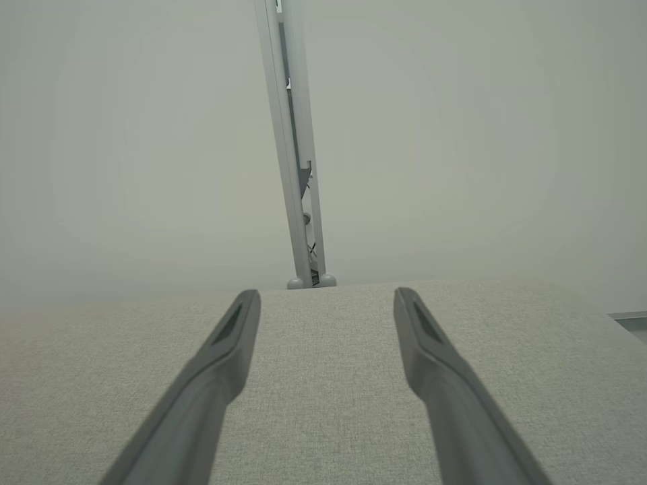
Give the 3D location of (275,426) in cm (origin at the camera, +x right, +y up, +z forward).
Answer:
(-3.9, -14.6, 25.3)

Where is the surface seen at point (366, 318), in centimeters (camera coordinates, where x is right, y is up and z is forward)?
(5.1, -9.0, 38.9)

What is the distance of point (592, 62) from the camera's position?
611mm

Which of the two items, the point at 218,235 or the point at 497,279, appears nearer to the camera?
the point at 497,279

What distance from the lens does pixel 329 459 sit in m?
0.224

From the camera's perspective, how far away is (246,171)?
2.263 feet

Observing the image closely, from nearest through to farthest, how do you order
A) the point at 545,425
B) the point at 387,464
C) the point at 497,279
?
the point at 387,464
the point at 545,425
the point at 497,279

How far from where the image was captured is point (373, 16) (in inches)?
23.39

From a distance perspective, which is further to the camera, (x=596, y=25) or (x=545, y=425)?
(x=596, y=25)

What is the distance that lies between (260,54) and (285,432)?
612mm

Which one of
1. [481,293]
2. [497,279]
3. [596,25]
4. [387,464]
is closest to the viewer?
[387,464]

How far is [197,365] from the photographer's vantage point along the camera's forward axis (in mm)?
73

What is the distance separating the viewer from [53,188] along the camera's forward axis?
0.693m

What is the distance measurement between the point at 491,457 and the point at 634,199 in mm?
915

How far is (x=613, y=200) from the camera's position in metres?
0.704

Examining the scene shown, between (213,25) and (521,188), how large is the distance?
0.662 metres

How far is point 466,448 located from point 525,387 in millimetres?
276

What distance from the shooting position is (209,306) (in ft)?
1.489

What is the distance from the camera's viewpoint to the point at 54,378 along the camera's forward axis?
32.4cm

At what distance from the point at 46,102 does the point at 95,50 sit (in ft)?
0.468

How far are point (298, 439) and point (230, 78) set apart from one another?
24.06 inches

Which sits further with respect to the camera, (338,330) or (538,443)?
(338,330)

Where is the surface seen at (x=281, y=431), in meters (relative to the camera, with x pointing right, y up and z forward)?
(-0.033, -0.148, 0.248)
